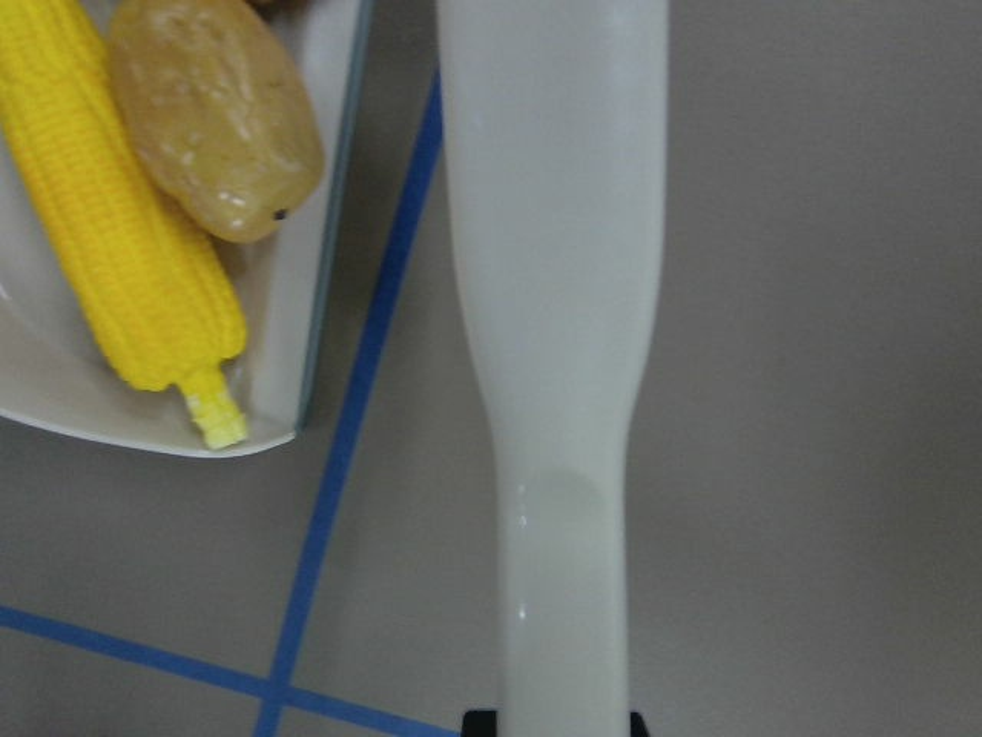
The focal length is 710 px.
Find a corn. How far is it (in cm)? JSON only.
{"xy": [141, 267], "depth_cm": 25.0}
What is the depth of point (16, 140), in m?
0.246
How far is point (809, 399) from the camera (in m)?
0.296
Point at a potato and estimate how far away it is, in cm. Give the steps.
Location: (209, 92)
Edges: (132, 142), (299, 77)
Size in the image = √((299 - 132)² + (142 - 77)²) = 179 px
Physical size ≈ 6.0 cm
Depth = focal length · physical size / size in the image = 710 · 6.0 / 179 = 23.8 cm
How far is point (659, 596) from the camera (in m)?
0.315
